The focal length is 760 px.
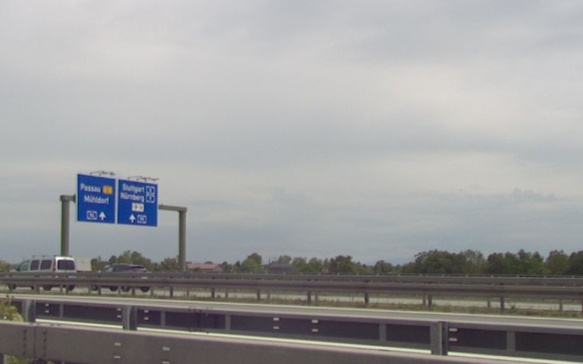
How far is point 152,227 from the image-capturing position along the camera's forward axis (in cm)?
6882

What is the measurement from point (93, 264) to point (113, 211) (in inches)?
1132

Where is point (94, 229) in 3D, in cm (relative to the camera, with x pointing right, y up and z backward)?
(-1683, -386, -6284)

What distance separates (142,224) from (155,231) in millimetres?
1926

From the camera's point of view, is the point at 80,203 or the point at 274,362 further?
the point at 80,203

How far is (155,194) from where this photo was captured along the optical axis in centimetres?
6966

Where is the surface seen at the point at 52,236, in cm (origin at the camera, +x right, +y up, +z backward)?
(-1959, -425, -6000)

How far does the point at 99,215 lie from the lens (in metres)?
63.4

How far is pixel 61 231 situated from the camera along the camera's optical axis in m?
60.6

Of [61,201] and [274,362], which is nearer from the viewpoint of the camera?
[274,362]

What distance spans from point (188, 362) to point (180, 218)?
62.0 m

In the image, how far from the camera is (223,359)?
11.8 meters

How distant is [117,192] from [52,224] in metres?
6.82

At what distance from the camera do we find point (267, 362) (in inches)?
451

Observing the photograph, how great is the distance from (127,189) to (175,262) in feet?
31.7

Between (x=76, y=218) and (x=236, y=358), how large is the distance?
5210 cm

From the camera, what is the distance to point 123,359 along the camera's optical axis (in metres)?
11.6

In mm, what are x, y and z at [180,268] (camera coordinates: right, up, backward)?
(-10890, -8152, -72246)

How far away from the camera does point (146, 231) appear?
68.2 m

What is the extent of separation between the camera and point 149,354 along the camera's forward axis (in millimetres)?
12228
